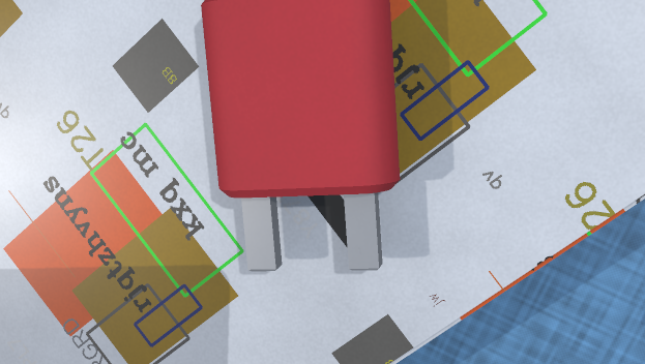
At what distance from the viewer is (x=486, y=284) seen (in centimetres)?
14.3

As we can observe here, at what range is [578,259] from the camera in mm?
171

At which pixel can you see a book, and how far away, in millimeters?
(142, 237), 163 millimeters

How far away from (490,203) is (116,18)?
9.1cm

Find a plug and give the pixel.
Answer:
[303,105]

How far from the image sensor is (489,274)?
5.63 inches

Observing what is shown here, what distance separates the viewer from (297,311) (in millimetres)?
155

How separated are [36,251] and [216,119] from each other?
0.213 ft

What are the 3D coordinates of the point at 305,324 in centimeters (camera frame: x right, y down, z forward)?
(-0.4, 3.2, 15.5)

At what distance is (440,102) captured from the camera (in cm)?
14.1

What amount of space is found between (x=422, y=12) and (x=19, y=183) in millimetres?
104

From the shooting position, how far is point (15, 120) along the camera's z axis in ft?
0.549

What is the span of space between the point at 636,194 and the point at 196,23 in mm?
98

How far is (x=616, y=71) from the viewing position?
0.431 ft

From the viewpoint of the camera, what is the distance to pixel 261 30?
13.3 cm

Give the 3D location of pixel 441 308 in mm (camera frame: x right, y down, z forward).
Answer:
(26, 27, 147)
